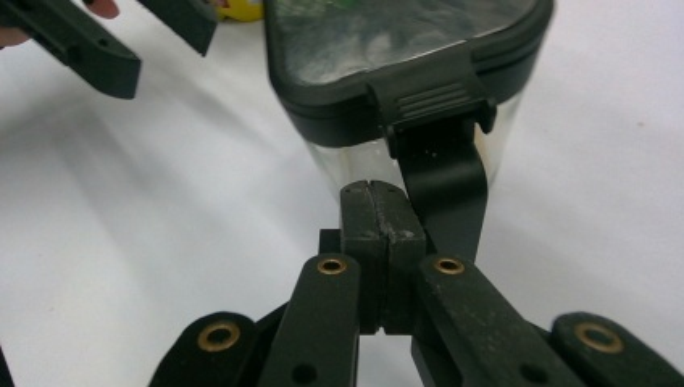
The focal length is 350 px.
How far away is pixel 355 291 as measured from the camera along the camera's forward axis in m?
0.06

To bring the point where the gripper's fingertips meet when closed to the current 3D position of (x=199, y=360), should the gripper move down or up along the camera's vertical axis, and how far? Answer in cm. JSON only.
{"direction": "down", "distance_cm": 1.7}

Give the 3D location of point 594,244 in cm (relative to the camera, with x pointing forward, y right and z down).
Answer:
(13.5, 9.9, 2.0)

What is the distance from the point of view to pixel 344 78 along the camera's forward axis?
9.1 centimetres

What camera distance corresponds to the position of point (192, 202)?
19.4cm

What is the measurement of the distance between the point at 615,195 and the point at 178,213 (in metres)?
0.21

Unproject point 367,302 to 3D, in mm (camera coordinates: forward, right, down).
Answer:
(76, 6, 24)

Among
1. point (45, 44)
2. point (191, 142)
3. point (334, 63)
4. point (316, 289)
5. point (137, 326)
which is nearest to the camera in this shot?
point (316, 289)

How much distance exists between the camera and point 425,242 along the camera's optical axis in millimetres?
73

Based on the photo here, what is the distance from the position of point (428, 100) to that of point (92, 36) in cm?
11.5

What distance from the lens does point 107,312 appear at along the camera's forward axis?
0.17 meters

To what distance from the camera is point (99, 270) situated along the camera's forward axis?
0.19 m

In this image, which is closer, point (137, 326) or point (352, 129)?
point (352, 129)

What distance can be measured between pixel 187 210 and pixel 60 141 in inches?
5.32

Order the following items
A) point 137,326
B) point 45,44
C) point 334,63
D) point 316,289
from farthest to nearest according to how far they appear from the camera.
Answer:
1. point 137,326
2. point 45,44
3. point 334,63
4. point 316,289

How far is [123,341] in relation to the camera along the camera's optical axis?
165mm

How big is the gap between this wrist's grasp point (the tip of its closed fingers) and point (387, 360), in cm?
6.3

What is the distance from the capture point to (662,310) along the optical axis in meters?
0.12

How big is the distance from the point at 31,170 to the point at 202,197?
0.475 feet

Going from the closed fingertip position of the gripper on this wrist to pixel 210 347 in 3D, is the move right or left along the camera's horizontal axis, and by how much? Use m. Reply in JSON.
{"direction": "left", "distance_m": 0.028}

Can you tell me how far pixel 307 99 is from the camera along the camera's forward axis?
0.09 metres

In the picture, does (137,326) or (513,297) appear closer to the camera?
(513,297)

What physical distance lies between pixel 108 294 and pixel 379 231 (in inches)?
6.67

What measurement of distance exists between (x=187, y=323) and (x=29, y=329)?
0.09 m

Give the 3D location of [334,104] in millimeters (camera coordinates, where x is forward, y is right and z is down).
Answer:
(90, -2, -23)

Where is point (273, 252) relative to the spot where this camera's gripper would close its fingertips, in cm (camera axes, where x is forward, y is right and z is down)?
(5.6, -4.1, 2.2)
